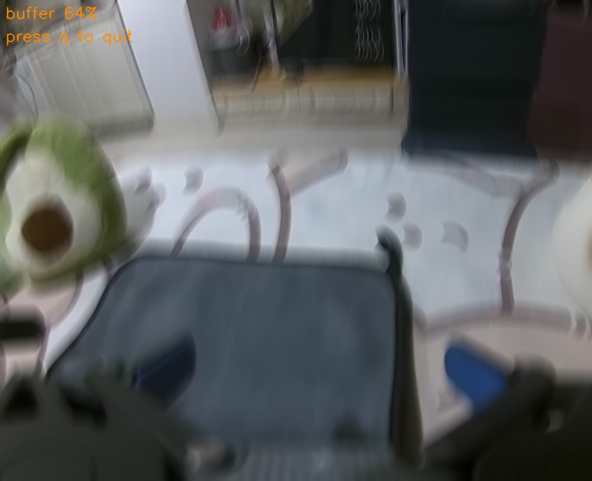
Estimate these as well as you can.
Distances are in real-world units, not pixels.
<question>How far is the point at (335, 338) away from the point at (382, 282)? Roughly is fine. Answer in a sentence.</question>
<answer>The distance from the point at (335, 338) to the point at (382, 282) is 7 centimetres.</answer>
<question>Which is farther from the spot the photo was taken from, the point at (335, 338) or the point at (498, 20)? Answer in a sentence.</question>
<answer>Of the point at (335, 338) and the point at (498, 20), the one with the larger depth is the point at (498, 20).</answer>
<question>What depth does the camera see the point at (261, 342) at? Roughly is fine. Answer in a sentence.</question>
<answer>The distance between the lens and the point at (261, 342) is 31 centimetres.</answer>
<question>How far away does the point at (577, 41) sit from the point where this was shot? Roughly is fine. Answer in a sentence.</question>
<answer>From the viewpoint of this photo, the point at (577, 41) is 113 centimetres away.</answer>
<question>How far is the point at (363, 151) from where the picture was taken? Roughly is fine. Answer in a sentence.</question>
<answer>The depth of the point at (363, 151) is 181 centimetres.</answer>
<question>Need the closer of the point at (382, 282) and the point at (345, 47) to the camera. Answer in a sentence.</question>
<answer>Checking the point at (382, 282) against the point at (345, 47), the one with less depth is the point at (382, 282).</answer>
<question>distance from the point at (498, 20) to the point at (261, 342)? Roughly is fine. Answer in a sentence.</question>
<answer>Going straight from the point at (498, 20) to the point at (261, 342) covers 96 centimetres.</answer>
